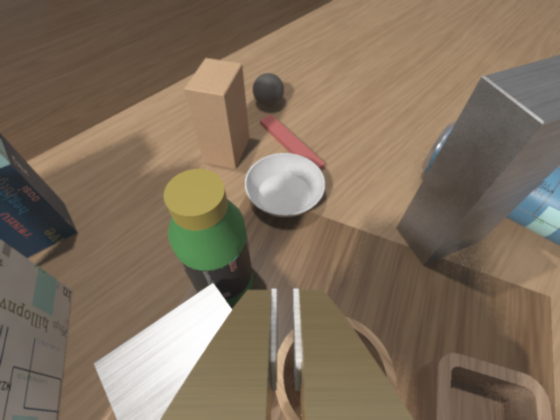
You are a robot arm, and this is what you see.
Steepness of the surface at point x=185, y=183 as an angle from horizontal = 0 degrees
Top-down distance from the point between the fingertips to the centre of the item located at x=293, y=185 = 14.9 cm
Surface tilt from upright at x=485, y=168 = 0 degrees
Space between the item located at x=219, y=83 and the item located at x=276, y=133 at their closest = 2.2 cm
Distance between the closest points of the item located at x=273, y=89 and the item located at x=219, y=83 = 4.4 cm
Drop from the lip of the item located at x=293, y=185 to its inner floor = 1.7 cm
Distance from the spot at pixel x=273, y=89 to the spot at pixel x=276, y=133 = 4.9 cm
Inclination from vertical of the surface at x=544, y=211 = 23 degrees
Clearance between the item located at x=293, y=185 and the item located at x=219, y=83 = 2.2 cm
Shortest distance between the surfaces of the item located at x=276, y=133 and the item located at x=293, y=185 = 0.8 cm
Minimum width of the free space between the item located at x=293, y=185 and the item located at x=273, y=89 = 8.3 cm
